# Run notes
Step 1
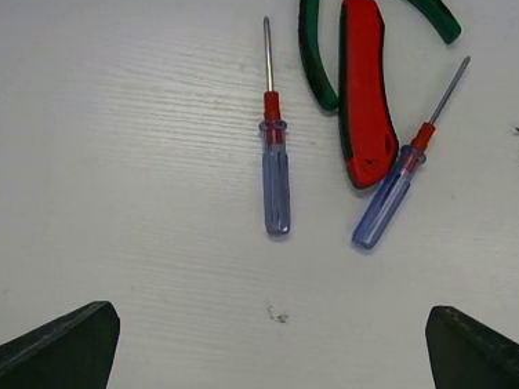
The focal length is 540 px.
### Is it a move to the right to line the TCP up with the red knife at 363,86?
yes

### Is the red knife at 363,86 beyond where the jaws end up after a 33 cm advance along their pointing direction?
no

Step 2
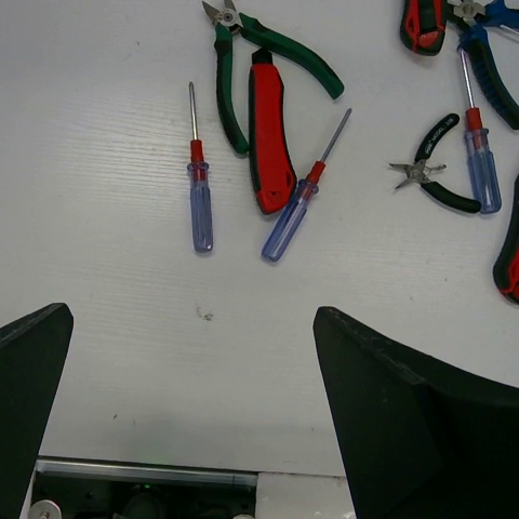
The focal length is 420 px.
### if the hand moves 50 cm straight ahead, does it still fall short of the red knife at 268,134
no

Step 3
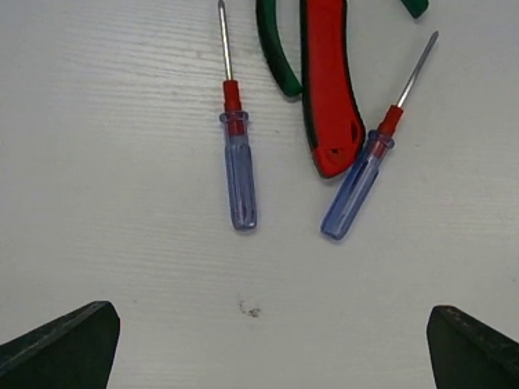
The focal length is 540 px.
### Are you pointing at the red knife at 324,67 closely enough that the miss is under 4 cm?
no

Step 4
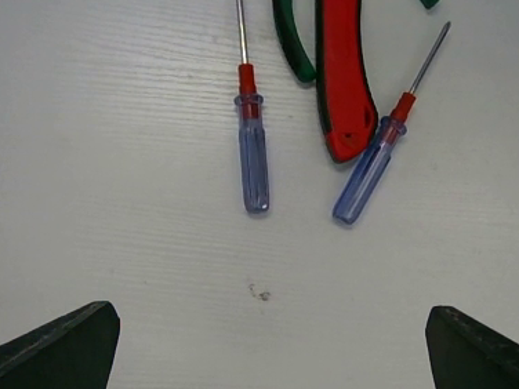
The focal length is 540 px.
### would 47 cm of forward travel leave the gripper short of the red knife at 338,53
no

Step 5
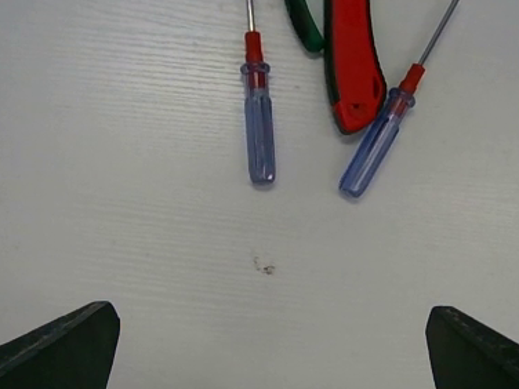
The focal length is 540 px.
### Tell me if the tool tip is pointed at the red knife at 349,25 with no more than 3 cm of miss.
no

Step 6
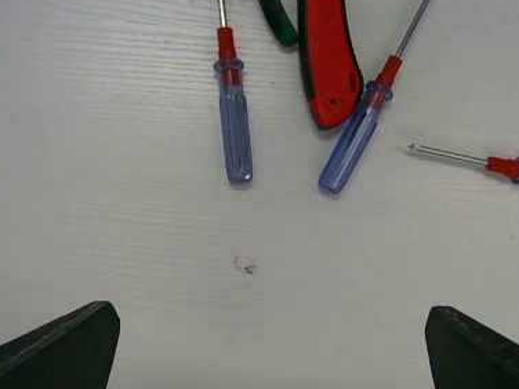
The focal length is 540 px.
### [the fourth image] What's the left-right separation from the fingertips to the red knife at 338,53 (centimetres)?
right by 3.7 cm

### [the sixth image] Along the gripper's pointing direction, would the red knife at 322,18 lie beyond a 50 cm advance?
no

